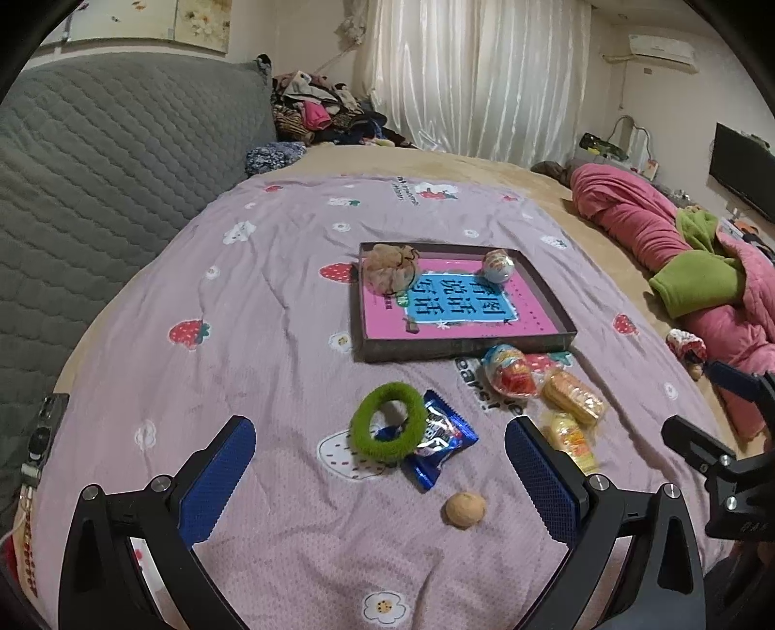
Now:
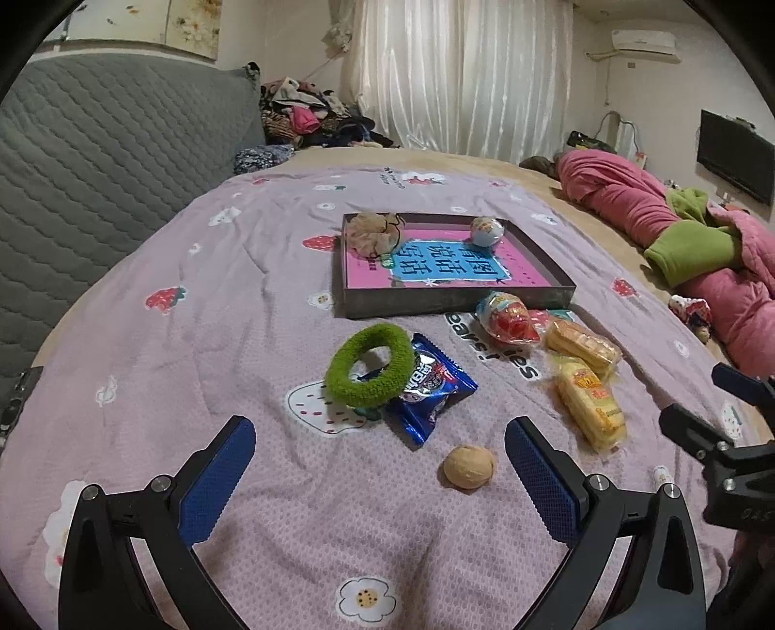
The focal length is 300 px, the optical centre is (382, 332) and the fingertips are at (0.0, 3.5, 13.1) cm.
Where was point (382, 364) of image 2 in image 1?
[399, 419]
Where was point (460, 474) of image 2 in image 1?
[458, 517]
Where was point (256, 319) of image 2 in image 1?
[282, 364]
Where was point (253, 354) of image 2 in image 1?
[283, 403]
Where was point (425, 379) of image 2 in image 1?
[435, 435]
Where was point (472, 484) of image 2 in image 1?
[467, 524]
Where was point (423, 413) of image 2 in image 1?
[431, 463]
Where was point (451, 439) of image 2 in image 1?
[453, 484]
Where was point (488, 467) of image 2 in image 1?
[480, 512]
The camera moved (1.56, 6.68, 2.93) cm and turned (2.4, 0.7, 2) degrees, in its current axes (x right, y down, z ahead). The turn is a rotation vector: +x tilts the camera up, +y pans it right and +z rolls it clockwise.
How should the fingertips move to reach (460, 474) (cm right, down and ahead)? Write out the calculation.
In image 1: (458, 517)
Lens distortion: too large to triangulate
Estimated depth ~ 16.9 cm
Right of the camera ~ 4.9 cm
Down from the camera ~ 9.0 cm
Offset = (right, down, depth) - fingertips = (4.9, 9.0, 16.9) - (0.0, 3.5, 13.1) = (4.9, 5.5, 3.8) cm
Between the fingers? no
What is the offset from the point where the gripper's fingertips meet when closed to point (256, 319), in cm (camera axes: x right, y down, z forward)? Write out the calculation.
In image 1: (282, 364)
Lens distortion: small
Without the rotation = (282, 364) rotated by (-2.4, -0.7, -2) degrees = (279, 381)
Parallax in y = 381 - 319 = 62 px
Pixels from centre = 381 - 332 = 49 px
Depth = (focal length * move down - pixels from centre * move ahead) / parallax = (300 * 6.68 - 49 * 2.93) / 62 = (2004 - 143.57) / 62 = 1860.43 / 62 = 30.0 cm
Right of the camera ~ -13.4 cm
Down from the camera ~ -1.3 cm
Offset = (right, down, depth) - fingertips = (-13.4, -1.3, 30.0) - (0.0, 3.5, 13.1) = (-13.4, -4.8, 16.9) cm
Between the fingers? no
